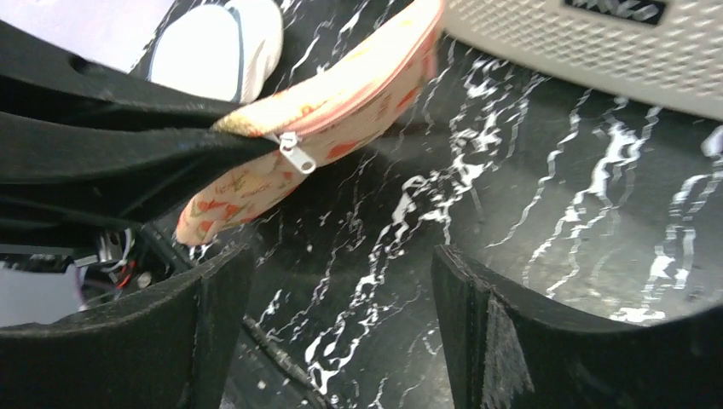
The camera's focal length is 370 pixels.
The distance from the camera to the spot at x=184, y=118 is 15.4cm.
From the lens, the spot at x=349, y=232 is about 36.4cm away.
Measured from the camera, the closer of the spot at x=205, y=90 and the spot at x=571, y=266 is the spot at x=571, y=266.
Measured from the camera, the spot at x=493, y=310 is 8.5cm away.
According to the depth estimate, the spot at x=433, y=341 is 30.3cm from the camera.
